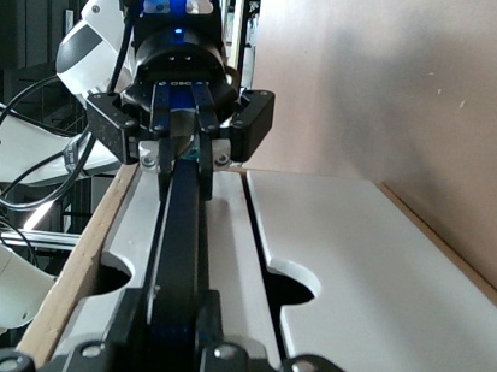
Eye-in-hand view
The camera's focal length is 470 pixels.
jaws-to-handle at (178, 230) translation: 0.2 cm right, 2.5 cm up, 2.1 cm forward
